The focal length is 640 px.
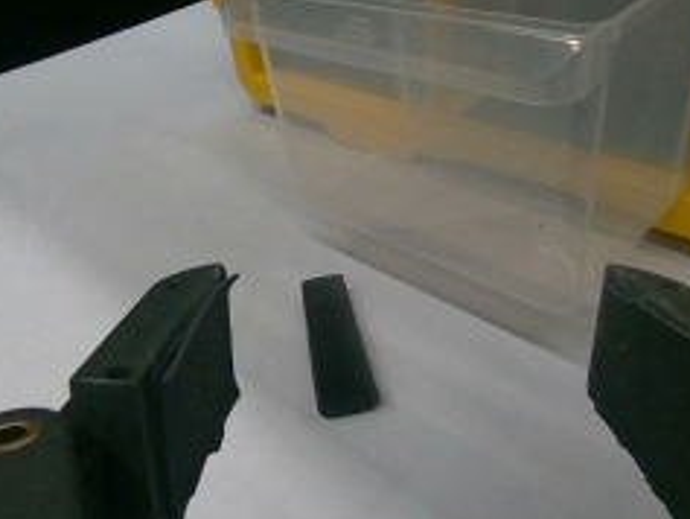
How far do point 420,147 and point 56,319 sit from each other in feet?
0.501

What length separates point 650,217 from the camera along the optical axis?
0.639ft

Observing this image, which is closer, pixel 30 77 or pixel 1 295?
pixel 1 295

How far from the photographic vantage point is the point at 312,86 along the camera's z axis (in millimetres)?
198

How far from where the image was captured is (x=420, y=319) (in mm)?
216

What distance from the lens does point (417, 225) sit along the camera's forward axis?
7.83 inches

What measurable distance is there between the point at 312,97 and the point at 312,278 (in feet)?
0.210

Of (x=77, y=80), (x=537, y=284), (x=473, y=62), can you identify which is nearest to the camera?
(x=473, y=62)

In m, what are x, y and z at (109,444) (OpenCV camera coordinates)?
(-0.026, 0.021, 0.071)

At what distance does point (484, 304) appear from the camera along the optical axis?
219mm

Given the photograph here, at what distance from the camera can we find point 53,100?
43.5 cm

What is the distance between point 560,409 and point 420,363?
45mm

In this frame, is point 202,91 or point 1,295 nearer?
point 1,295

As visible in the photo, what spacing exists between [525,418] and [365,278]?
0.277 ft

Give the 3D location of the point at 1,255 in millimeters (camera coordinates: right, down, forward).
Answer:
(-151, -2, 282)

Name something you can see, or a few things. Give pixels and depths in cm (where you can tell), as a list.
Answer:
- clear drawer [476, 121]
- bar [339, 342]: 20.0 cm

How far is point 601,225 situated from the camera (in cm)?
16.7

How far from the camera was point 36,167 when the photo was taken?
1.158 ft
